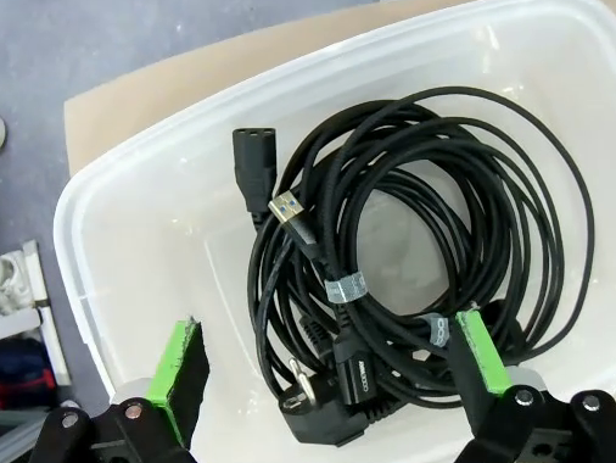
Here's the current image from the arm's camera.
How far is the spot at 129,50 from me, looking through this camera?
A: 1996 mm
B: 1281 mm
B

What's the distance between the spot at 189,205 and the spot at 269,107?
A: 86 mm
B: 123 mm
B

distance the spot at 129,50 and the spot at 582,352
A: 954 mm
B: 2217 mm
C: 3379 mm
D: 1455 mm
D

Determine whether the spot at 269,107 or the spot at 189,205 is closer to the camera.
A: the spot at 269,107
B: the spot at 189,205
A

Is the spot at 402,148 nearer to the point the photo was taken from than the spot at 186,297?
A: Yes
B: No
A

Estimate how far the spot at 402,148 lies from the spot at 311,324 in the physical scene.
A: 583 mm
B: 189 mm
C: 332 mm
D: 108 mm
D

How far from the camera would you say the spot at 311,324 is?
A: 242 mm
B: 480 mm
A

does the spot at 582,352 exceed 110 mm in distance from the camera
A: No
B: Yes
B

